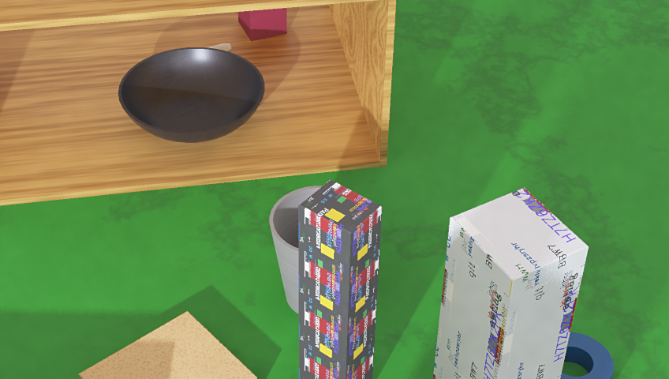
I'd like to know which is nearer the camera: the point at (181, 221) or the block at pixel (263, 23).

The point at (181, 221).

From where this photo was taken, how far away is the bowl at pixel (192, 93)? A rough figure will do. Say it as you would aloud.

One hundred twenty-four centimetres.

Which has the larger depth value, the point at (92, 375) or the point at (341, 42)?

The point at (341, 42).

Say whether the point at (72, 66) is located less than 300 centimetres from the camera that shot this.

Yes.

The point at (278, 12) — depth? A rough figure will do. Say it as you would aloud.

One hundred thirty-one centimetres.

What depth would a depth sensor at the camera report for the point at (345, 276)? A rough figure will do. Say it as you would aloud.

Eighty-four centimetres.

